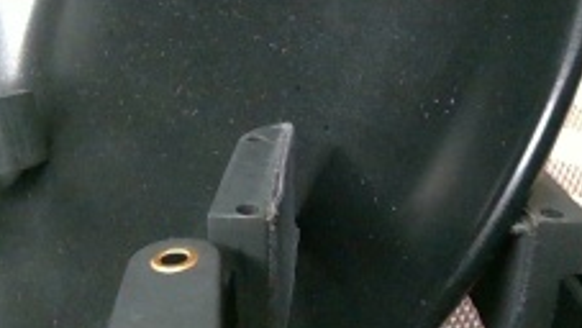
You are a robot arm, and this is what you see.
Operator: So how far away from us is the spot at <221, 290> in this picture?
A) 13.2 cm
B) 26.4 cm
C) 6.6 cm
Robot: C)
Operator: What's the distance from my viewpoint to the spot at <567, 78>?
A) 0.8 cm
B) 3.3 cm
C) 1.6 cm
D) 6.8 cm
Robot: D)
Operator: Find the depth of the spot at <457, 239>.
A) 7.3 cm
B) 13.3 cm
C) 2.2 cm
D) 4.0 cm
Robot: A)
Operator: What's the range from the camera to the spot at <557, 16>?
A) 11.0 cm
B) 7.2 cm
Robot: B)
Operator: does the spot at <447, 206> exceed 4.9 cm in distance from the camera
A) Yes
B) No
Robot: A)
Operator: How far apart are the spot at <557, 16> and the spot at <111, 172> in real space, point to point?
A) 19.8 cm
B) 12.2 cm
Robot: B)
